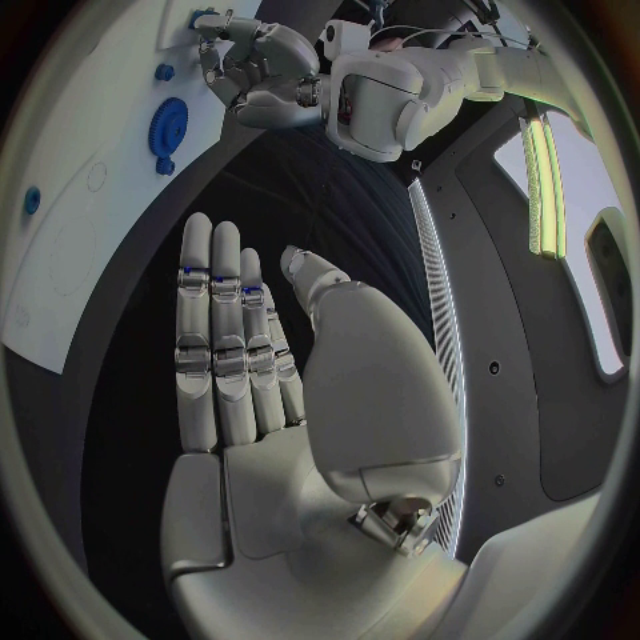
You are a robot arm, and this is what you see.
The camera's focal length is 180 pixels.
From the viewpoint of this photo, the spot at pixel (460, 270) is 1.38 meters away.
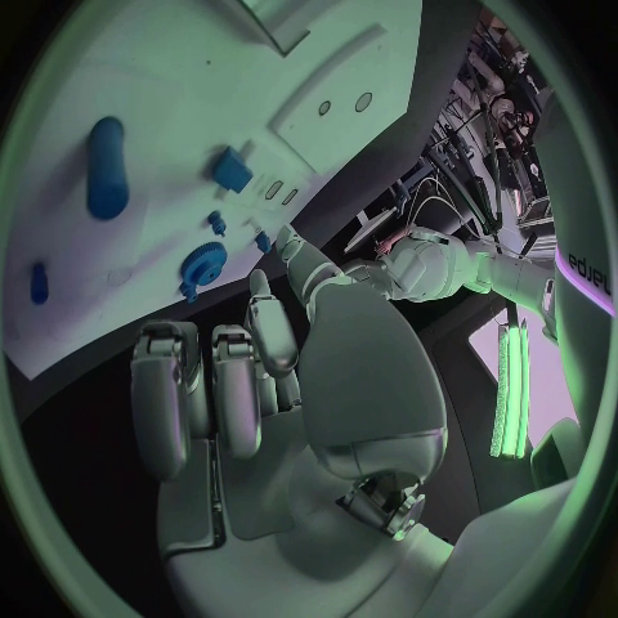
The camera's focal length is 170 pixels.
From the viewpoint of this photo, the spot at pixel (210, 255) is 0.18 meters away.
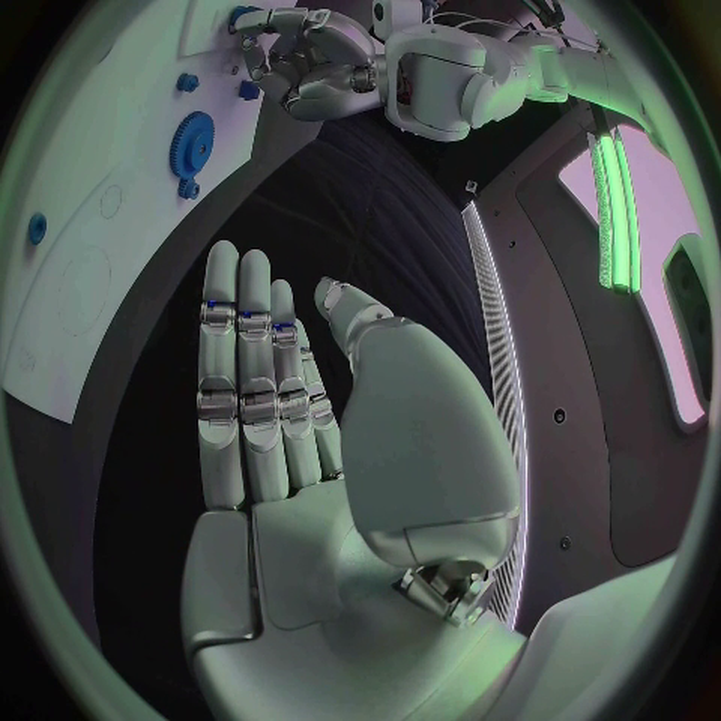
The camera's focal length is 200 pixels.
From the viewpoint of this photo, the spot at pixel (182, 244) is 0.21 meters away.
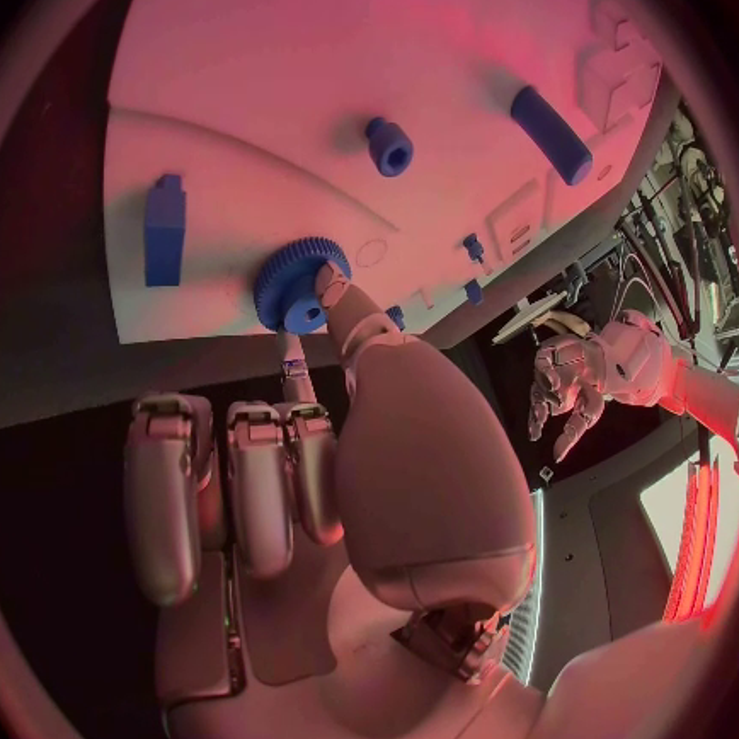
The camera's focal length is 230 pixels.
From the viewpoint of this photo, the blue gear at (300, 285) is 0.11 meters away.
